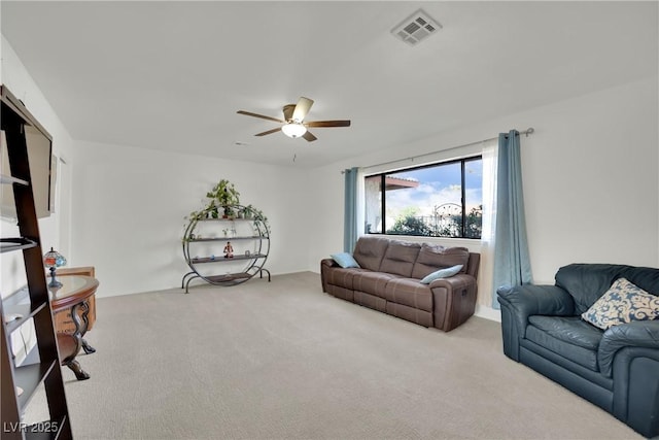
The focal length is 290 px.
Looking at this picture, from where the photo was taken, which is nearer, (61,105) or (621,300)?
(621,300)

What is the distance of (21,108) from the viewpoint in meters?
1.31

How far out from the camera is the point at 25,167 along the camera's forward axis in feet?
4.48

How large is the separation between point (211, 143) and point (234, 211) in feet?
4.98

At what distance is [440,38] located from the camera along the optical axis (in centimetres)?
200

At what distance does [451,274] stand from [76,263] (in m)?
5.39

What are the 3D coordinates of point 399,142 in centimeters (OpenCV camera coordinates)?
(111, -124, 464)

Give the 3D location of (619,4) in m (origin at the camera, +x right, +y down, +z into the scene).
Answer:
(1.70, -1.26, 1.70)

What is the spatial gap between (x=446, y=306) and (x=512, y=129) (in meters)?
2.20

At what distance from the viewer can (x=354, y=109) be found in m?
3.24

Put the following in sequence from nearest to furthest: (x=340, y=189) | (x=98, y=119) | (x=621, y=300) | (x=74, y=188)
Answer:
(x=621, y=300) < (x=98, y=119) < (x=74, y=188) < (x=340, y=189)

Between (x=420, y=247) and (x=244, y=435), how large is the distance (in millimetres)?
3212

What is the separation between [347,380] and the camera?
2242 millimetres

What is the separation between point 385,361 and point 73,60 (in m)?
3.50

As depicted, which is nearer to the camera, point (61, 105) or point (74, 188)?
point (61, 105)

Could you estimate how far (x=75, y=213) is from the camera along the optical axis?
14.4ft

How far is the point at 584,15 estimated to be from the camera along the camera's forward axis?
1785mm

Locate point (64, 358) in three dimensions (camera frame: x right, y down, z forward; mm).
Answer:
(-1839, 957, 2010)

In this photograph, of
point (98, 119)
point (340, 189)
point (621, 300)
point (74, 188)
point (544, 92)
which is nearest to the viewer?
point (621, 300)

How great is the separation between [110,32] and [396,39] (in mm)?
1914

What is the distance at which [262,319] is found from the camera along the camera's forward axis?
3.56 m

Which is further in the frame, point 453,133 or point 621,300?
point 453,133

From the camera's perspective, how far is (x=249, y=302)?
430cm
